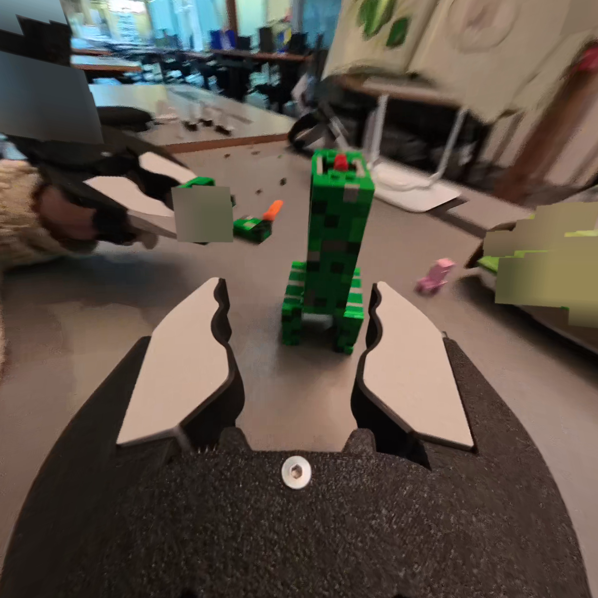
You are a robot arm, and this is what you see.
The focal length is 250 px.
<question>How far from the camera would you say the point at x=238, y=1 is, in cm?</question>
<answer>roughly 432.1 cm</answer>
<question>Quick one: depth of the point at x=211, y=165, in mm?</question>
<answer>roughly 560 mm</answer>
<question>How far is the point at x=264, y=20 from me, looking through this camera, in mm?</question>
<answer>roughly 4879 mm</answer>
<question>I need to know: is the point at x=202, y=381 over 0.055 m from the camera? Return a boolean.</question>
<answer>true</answer>
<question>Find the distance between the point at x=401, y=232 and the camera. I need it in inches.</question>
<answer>roughly 15.4 in</answer>
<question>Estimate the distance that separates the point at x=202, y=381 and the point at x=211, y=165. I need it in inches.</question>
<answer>roughly 24.0 in</answer>
